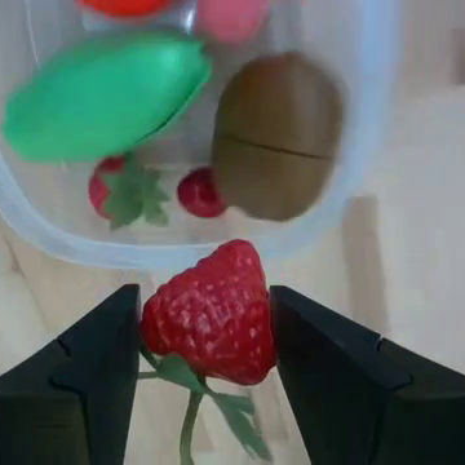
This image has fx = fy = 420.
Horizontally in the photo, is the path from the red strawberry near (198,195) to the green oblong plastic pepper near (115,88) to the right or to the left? left
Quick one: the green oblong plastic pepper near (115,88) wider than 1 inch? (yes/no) yes
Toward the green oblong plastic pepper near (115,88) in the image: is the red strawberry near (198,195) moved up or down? up
